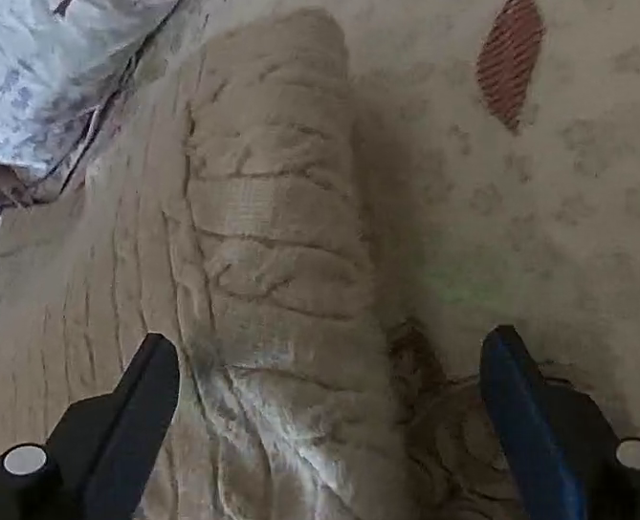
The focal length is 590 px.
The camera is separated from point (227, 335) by 4.8 inches.
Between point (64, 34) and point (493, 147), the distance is 8.5 inches.
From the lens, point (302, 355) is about 4.4 inches away.
